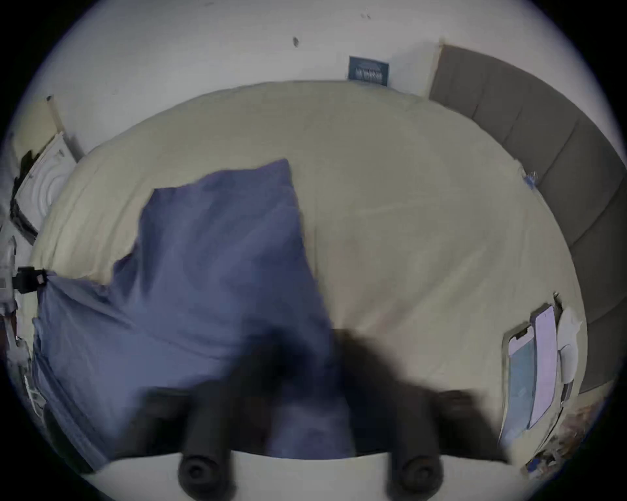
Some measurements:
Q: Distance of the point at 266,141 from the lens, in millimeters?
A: 211 millimeters
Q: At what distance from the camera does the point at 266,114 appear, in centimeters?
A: 26.6 centimeters
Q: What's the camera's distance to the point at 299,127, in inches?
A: 9.1 inches
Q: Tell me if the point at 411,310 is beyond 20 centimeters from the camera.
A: no
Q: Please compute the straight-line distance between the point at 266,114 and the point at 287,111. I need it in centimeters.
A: 3.9 centimeters
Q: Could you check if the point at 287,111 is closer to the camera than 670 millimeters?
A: yes
